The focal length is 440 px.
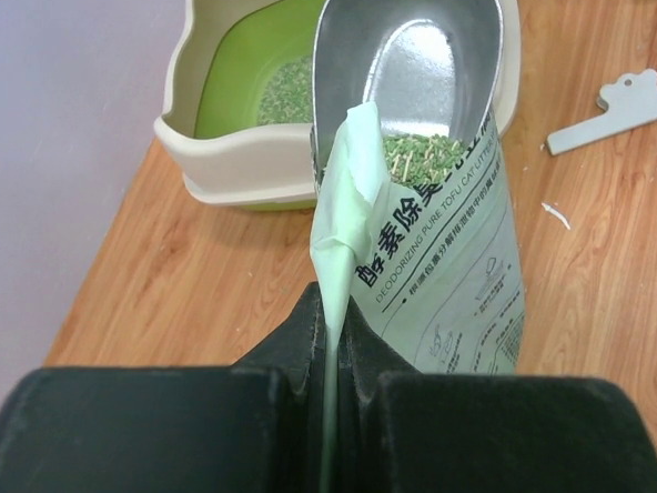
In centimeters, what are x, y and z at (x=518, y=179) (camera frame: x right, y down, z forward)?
(18.0, -6.3, 40.5)

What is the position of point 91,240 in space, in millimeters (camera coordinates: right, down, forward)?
(-353, -9, 646)

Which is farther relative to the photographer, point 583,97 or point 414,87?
point 583,97

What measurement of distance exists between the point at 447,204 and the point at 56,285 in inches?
24.69

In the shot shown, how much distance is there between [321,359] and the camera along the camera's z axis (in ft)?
0.28

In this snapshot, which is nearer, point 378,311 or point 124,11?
point 378,311

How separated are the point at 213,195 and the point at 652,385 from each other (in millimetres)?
414

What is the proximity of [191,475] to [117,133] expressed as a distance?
710 millimetres

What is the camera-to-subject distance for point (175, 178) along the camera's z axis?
24.97 inches

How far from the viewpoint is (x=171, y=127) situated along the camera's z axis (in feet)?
1.40

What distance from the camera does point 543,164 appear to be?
399mm

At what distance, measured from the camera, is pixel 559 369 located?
1.106ft

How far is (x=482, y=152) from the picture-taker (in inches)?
7.06

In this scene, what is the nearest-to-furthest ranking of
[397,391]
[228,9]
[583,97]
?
[397,391], [583,97], [228,9]

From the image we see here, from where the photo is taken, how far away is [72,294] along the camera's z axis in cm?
64.1

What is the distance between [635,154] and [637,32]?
0.434ft

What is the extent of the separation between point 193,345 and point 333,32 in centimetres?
41.5

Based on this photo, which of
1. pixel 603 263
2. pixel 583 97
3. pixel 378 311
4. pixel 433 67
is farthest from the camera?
pixel 583 97

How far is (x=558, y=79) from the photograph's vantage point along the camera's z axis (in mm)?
421

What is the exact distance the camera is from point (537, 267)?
37.1cm

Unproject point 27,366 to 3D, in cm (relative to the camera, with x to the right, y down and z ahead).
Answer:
(-42.4, 17.0, 60.9)

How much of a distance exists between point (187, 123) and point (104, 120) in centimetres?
22.7

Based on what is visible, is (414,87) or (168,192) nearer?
(414,87)
